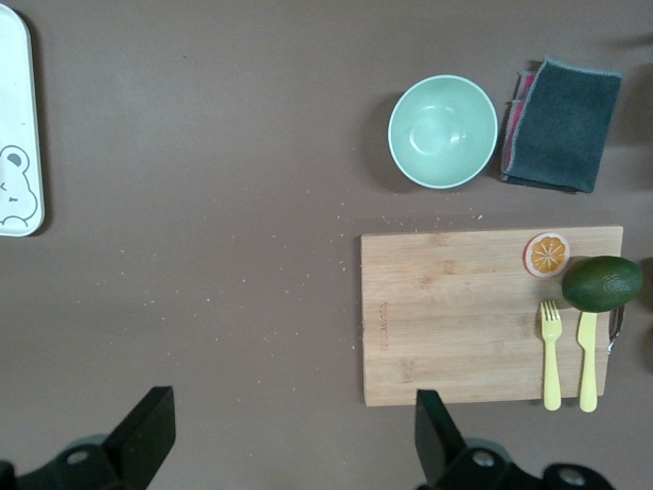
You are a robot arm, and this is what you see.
Query: What is the range offset of the spot at pixel column 448, row 77 behind the spot at pixel column 579, row 487? Tell me briefly.
Result: My estimate is 13.7 inches.
Query: Determine whether the board located at column 461, row 313 is positioned at a distance of less than 40 inches from the camera.
Result: Yep.
Query: The spot at pixel column 582, row 175 is how far from the camera? Tell me briefly.
Result: Roughly 19.3 inches.
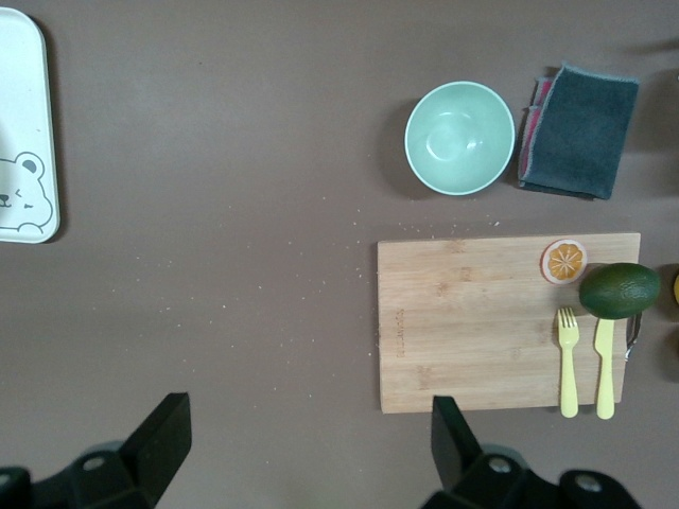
Query: What is the range offset of the yellow fork located at column 569, row 360 behind the avocado located at column 620, row 290? Tell me briefly.
Result: My estimate is 2.9 inches.
Query: Determine whether the orange slice located at column 563, row 262 is positioned at a distance of less than 50 inches from the camera.
Result: Yep.
Query: The spot at pixel column 4, row 207 is how far from the camera? Tell me briefly.
Result: Roughly 20.0 inches.
